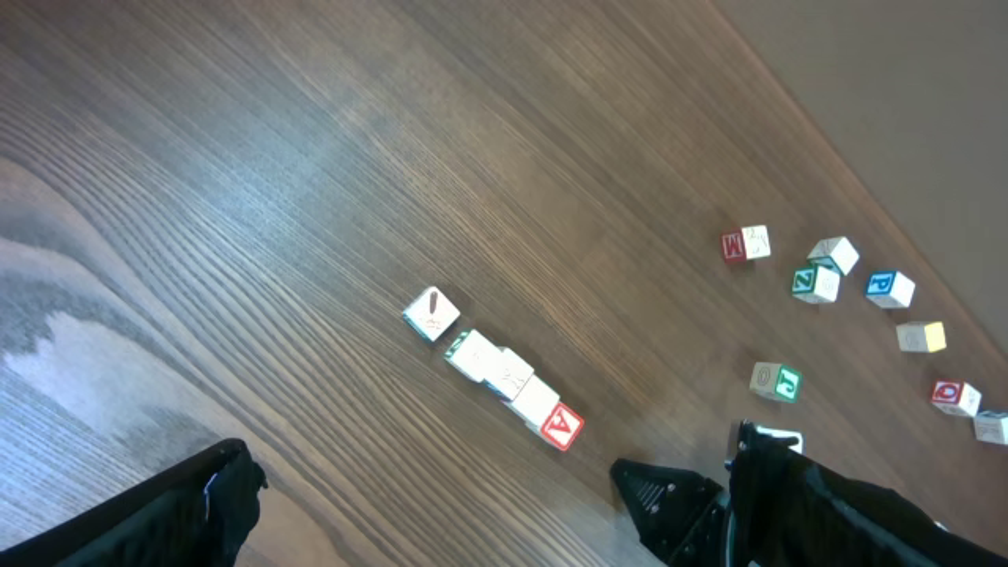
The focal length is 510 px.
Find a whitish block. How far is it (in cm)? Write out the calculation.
Location: (432, 314)
Edge pixels: (416, 329), (446, 299)
Apparent size = √((446 − 416)² + (329 − 299)²) = 42 px
Physical size ≈ 3.1 cm
Distance = focal length × physical size ÷ apparent size = 510 × 3.1 ÷ 42 = 37.6 cm
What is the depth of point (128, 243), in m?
0.350
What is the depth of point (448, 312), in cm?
38.6
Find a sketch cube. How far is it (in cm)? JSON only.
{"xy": [816, 281], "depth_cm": 50.7}
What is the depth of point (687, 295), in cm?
49.1
